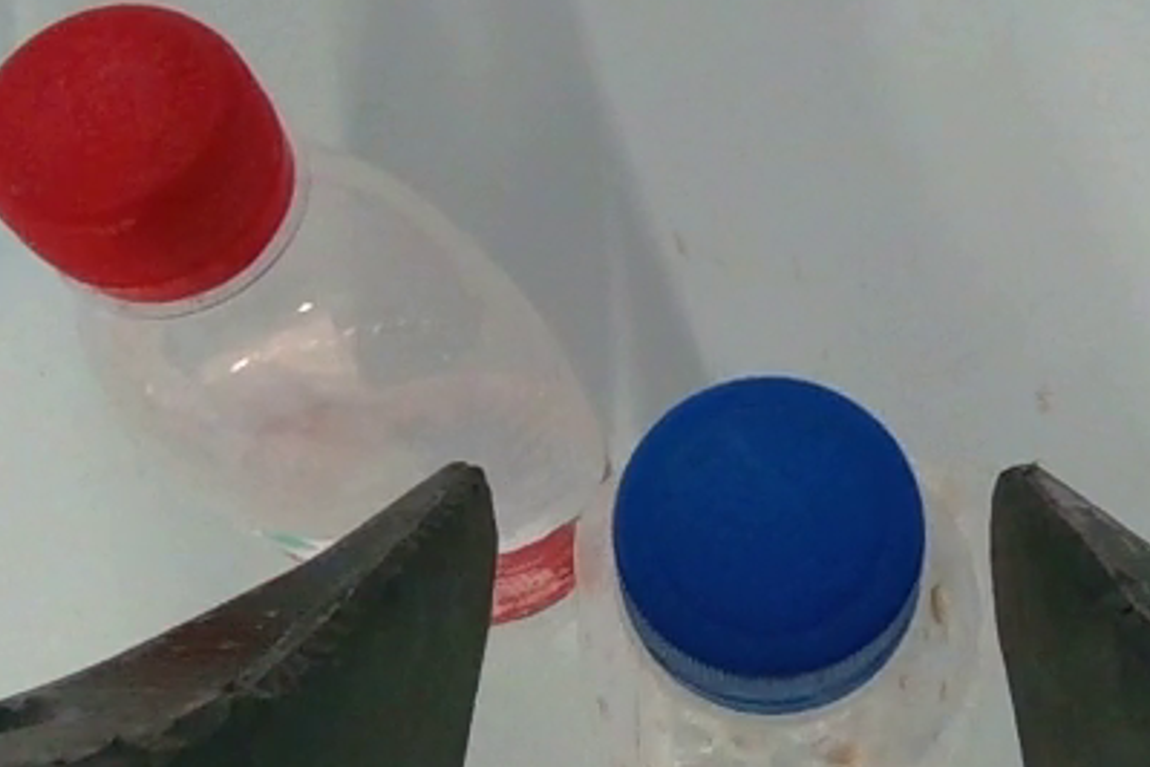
Is the list [the blue cap seen at (x=765, y=511), the red-capped bottle seen at (x=136, y=151)] already sorted by image x from smallest to largest, with x growing rightward? -> no
If I stand where the camera is, which way do I move my hand to go from the red-capped bottle seen at (x=136, y=151) to the blue cap seen at (x=765, y=511), right or left? -> right
